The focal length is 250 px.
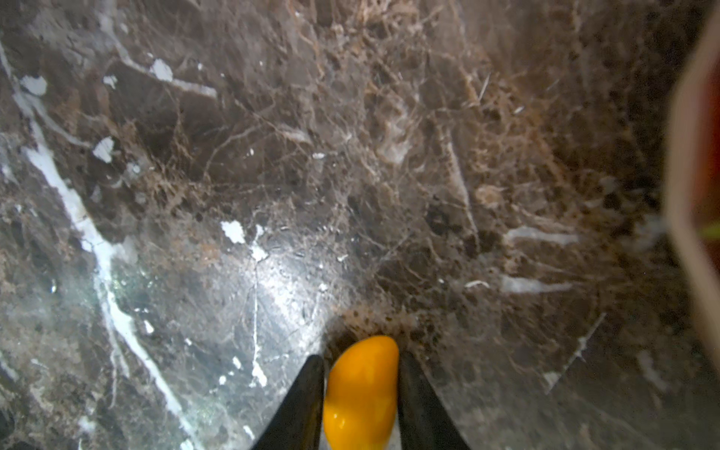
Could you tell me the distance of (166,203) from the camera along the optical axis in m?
0.103

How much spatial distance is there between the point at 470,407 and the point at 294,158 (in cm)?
11.0

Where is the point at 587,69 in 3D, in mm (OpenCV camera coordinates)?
(74, -46, 81)

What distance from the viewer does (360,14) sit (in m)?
0.088

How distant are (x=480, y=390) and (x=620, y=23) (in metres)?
0.124

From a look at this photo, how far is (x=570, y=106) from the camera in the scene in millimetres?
83

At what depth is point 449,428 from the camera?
0.201 ft

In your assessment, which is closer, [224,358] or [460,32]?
[460,32]

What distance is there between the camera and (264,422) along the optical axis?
0.352 ft

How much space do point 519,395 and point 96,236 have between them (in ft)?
0.594

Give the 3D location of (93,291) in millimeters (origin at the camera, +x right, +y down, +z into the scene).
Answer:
(-117, 29, 111)

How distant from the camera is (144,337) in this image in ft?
0.362

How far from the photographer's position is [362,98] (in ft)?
0.296

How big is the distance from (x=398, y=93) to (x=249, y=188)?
64 millimetres

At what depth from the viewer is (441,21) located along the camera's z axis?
8.5cm
